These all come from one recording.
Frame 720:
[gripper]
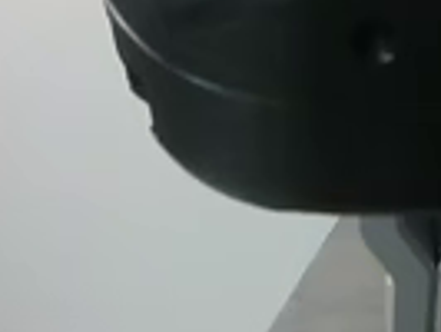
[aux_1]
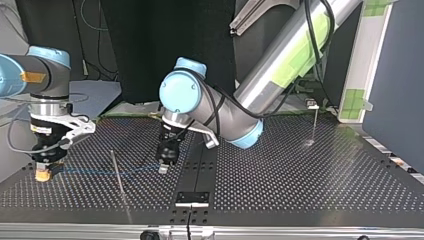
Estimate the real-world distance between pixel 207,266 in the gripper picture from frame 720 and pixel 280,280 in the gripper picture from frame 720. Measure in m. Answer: approximately 0.11 m
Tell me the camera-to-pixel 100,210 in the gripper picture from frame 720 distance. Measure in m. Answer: approximately 1.50 m
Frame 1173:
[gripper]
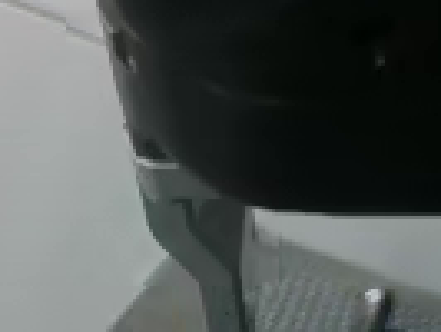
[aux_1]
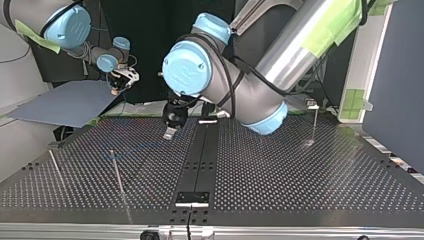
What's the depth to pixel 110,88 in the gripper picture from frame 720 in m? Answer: approximately 1.42 m
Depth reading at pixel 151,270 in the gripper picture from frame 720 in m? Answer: approximately 1.52 m
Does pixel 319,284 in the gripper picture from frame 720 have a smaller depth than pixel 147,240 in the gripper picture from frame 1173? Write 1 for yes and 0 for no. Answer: 1
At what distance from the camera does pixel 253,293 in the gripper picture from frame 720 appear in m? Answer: approximately 1.47 m
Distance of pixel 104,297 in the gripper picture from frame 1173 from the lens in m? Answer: approximately 1.40 m
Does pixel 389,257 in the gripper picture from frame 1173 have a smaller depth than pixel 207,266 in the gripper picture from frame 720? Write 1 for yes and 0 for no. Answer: 1
